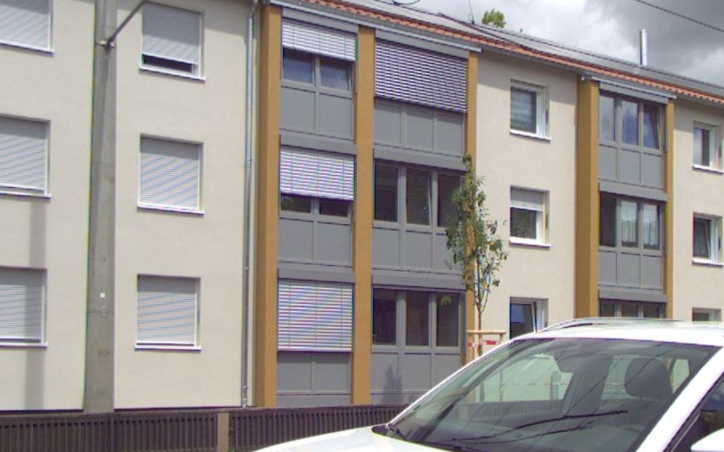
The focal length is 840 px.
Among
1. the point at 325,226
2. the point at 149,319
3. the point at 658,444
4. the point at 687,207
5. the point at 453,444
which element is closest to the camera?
the point at 658,444

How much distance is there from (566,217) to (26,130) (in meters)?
13.2

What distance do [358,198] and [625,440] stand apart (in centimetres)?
1572

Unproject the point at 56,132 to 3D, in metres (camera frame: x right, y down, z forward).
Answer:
(-5.69, -1.64, 15.83)

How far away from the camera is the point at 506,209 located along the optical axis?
70.8 feet

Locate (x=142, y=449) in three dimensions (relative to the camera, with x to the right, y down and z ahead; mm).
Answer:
(-2819, 2750, 10471)

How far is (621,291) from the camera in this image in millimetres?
21962

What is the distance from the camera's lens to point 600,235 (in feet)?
79.5

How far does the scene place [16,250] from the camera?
49.9ft

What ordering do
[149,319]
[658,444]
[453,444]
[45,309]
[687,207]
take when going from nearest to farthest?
[658,444], [453,444], [45,309], [149,319], [687,207]

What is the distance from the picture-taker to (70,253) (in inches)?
617

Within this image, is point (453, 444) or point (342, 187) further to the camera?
point (342, 187)

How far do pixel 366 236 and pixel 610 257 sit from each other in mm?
7480

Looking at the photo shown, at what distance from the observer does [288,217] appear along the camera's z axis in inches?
695

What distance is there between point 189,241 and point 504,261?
26.4ft

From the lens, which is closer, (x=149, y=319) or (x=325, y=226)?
(x=149, y=319)

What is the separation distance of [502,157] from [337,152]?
493 centimetres

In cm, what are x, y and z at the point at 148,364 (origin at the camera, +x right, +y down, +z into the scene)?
(-419, 259, 1615)

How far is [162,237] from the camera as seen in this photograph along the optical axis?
16600mm

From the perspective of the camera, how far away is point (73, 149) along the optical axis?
15963 mm

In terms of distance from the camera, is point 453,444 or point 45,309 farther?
point 45,309

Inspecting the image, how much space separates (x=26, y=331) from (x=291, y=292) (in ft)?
17.0

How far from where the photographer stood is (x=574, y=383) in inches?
167
